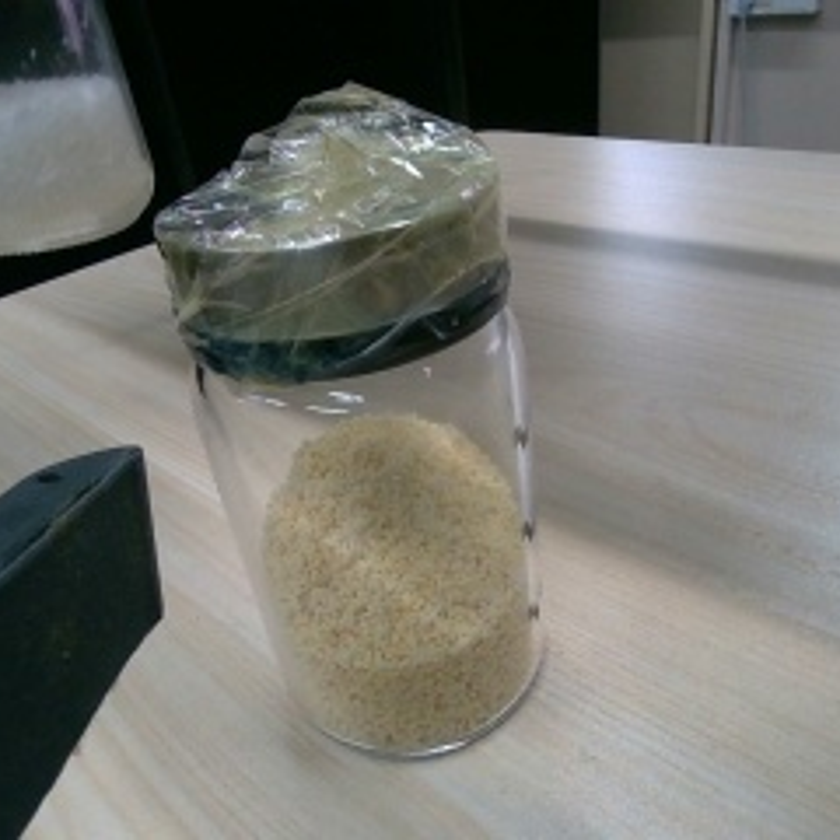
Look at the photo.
**Report x, y, z in mm for the jar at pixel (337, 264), relative to the camera, with axes x right, y down, z forward.**
-15, -21, 102

